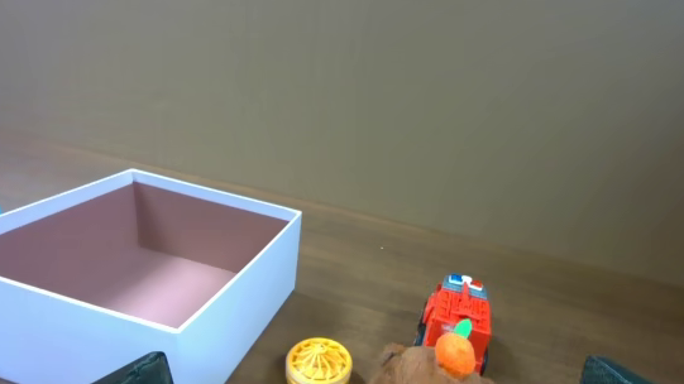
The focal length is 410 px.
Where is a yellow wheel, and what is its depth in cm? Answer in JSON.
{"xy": [320, 359], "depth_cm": 32.2}
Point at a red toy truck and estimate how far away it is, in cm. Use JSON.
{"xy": [457, 302], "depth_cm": 34.6}
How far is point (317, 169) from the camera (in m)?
0.63
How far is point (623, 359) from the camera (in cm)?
42.7
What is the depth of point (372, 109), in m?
0.58
